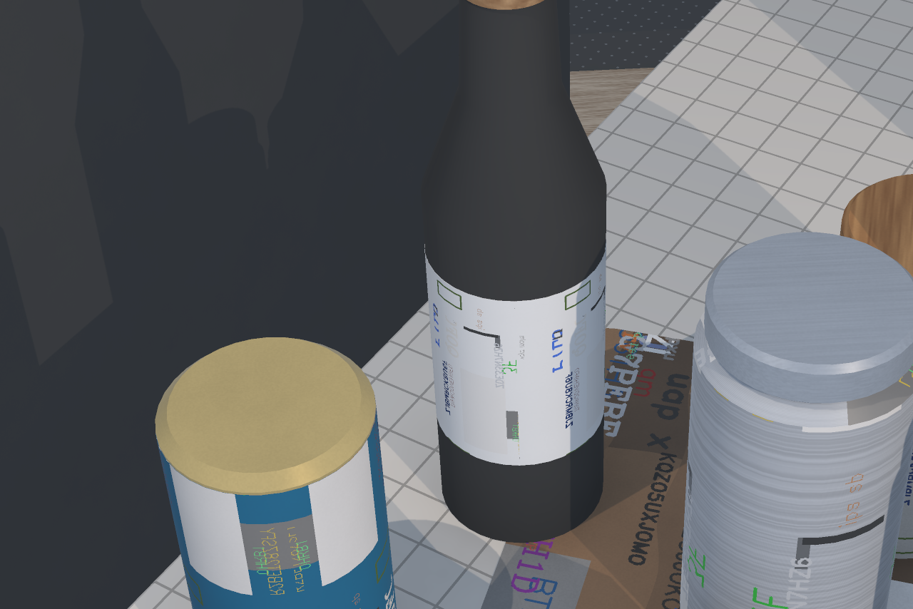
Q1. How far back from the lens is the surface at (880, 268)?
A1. 55.1 cm from the camera.

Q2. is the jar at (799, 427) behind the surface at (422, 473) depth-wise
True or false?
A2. false

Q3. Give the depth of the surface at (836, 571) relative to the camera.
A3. 57.3 cm or so.

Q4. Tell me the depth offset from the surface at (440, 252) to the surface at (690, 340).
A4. It's 15.0 cm farther away.

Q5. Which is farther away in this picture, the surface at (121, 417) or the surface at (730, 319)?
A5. The surface at (121, 417), it's more distant.

